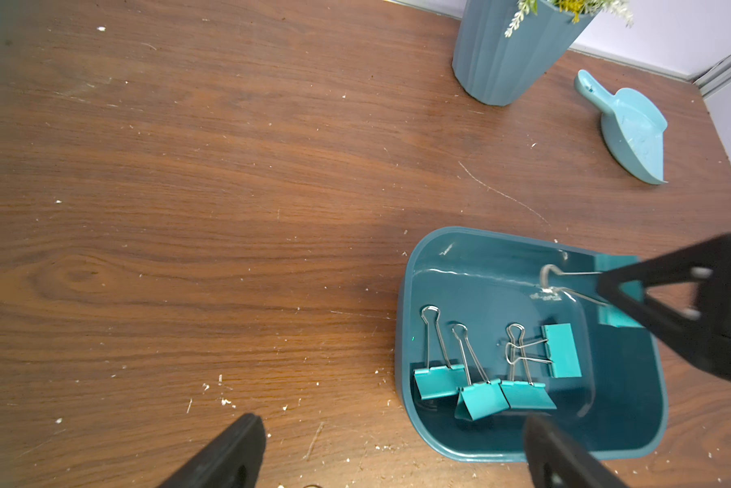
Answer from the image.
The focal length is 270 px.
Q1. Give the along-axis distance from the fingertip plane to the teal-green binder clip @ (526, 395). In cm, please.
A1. Still 11.9 centimeters.

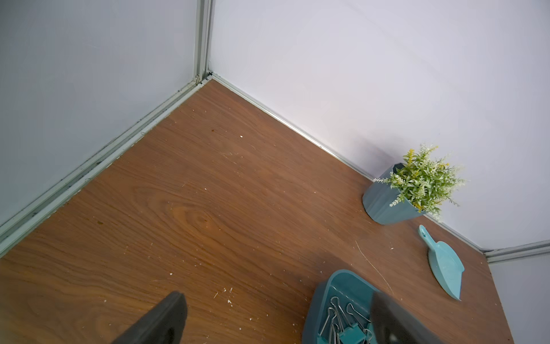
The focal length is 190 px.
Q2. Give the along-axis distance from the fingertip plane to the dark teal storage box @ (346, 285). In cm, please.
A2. Still 20.2 centimeters.

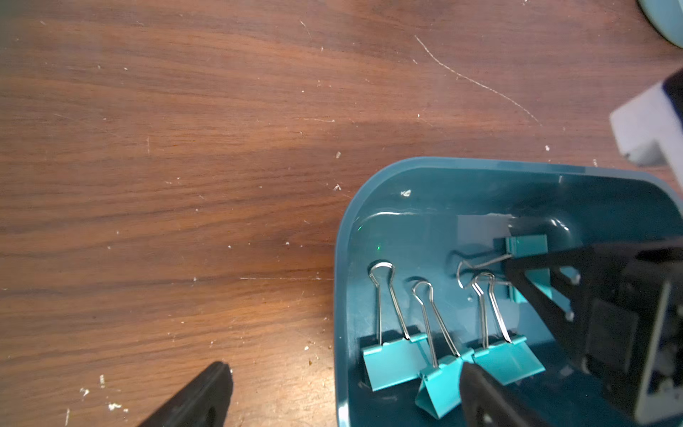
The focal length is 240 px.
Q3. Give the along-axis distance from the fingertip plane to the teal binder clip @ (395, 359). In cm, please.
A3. Still 5.1 centimeters.

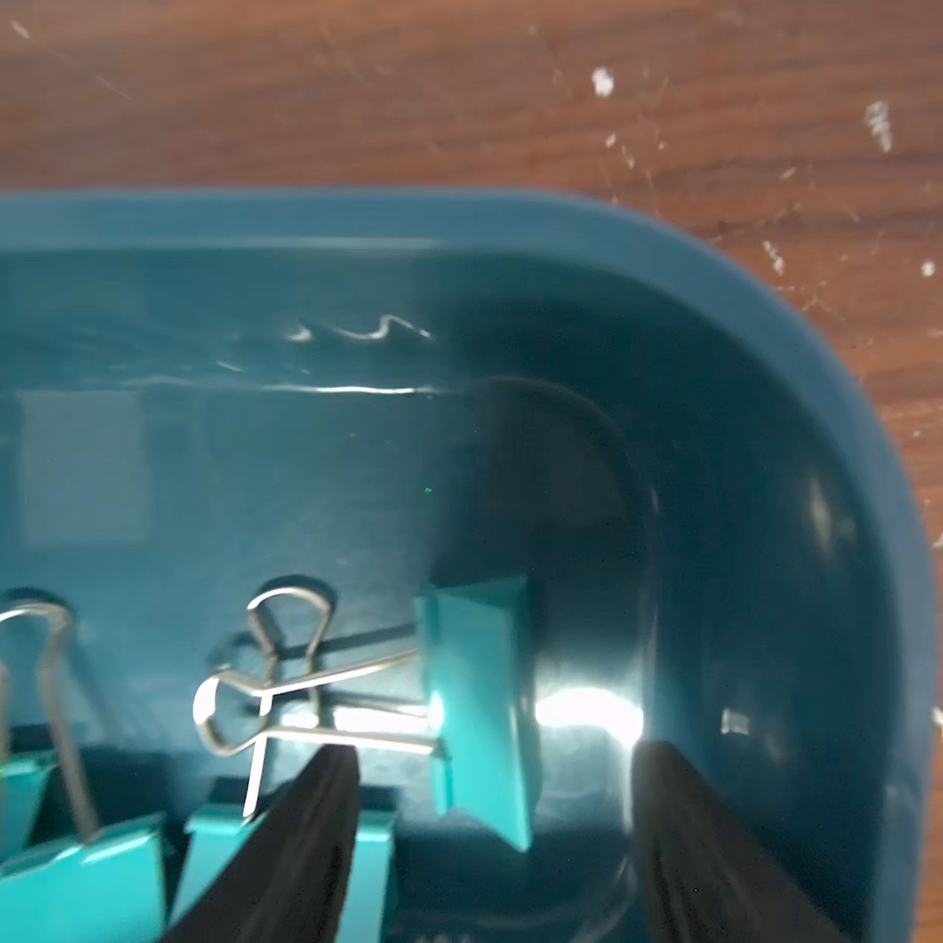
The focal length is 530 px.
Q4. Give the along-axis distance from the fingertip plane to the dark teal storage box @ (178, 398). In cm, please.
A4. Still 5.9 centimeters.

